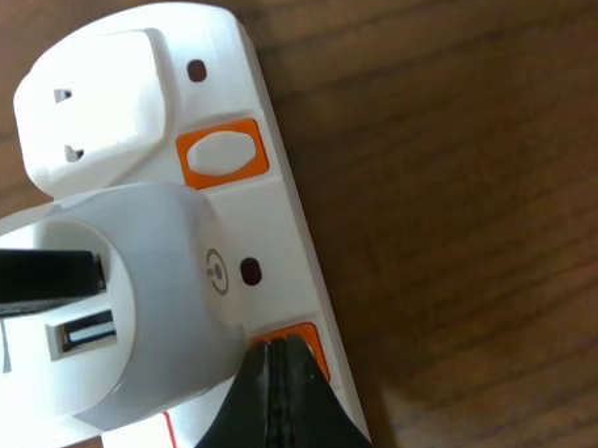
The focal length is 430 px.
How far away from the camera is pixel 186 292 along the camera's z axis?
0.247 ft

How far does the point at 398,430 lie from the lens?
117 millimetres

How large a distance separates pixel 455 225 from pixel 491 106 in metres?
0.033

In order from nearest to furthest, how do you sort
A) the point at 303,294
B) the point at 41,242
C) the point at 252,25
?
1. the point at 41,242
2. the point at 303,294
3. the point at 252,25

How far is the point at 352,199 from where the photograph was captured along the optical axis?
12.3 centimetres

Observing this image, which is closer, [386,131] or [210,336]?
[210,336]

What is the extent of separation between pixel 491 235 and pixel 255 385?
0.246ft

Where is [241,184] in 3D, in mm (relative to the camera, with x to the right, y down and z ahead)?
(-15, -10, 107)

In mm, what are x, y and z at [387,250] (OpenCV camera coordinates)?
(24, 7, 120)

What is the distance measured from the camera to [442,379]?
0.378 ft

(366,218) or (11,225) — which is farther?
(366,218)

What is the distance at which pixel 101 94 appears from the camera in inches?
4.26

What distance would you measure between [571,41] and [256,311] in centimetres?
10.6

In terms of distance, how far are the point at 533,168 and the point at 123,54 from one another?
11.0cm

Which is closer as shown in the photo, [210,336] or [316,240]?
[210,336]

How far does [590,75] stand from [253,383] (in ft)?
0.365

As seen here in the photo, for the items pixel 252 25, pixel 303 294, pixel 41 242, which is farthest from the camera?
pixel 252 25

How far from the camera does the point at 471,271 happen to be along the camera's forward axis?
0.116 metres

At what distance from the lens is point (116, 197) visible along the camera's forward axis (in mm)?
79

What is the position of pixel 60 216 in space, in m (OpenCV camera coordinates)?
(-0.045, -0.001, 0.076)

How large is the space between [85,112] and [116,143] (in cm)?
1.3

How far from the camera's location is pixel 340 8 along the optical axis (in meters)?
0.127

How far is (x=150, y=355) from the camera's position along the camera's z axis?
2.86 inches
